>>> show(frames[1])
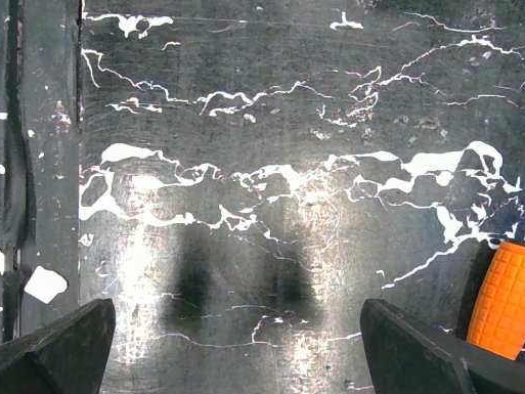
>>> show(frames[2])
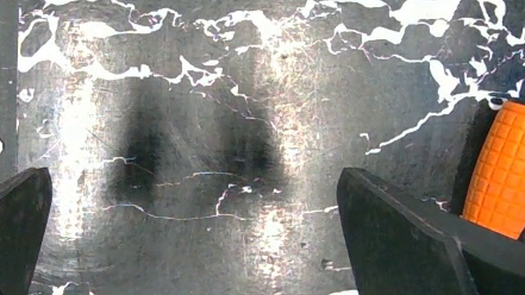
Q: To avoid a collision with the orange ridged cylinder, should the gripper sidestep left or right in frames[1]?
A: Left
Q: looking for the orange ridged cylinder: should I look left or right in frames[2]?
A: Right
